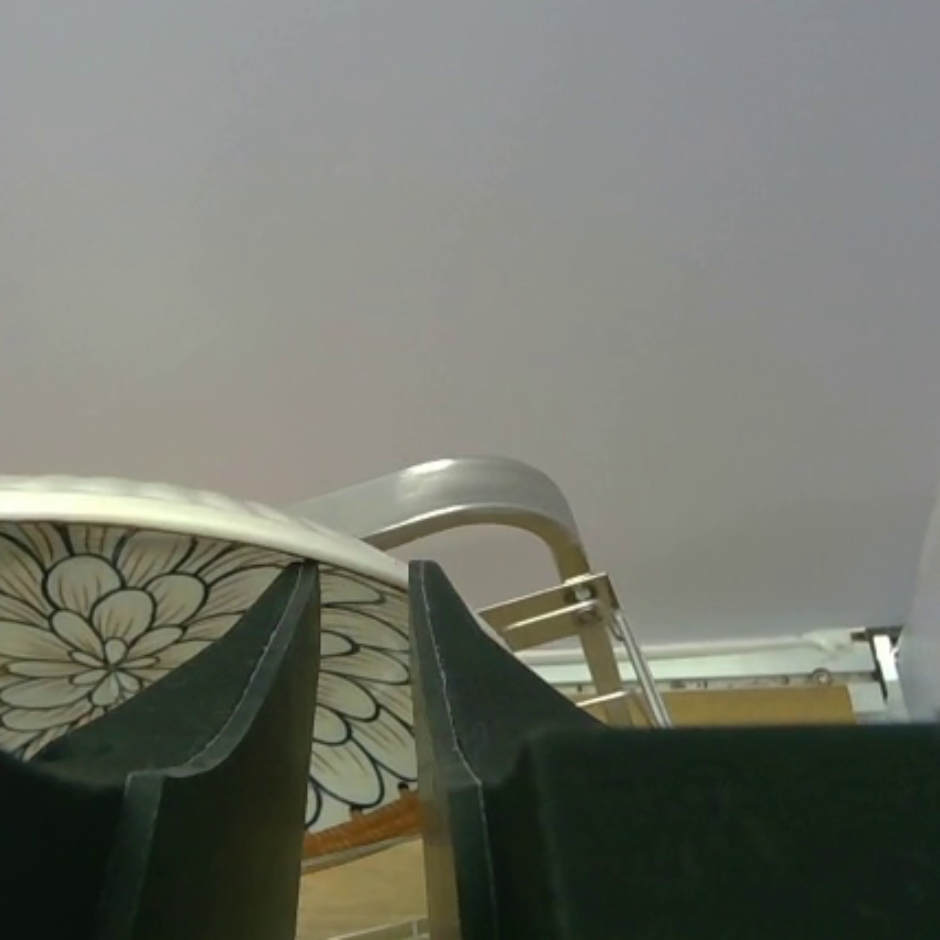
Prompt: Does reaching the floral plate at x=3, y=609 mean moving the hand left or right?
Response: left

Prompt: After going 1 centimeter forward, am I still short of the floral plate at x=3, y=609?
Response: yes

